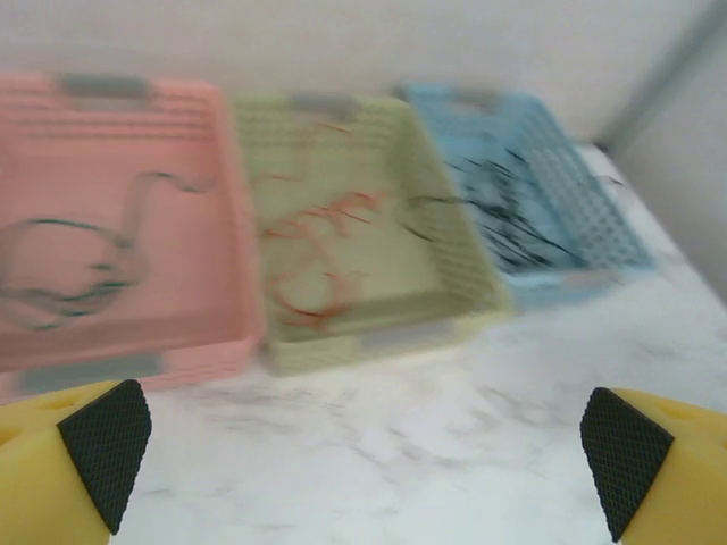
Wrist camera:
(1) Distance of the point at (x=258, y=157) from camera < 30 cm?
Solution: nope
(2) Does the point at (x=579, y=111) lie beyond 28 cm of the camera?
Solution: yep
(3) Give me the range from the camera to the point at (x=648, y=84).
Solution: 68.7 cm
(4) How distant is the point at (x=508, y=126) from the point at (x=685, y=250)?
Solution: 35.2 cm
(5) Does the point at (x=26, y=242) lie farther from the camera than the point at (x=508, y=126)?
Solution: nope
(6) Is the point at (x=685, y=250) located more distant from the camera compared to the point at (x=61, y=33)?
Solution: yep
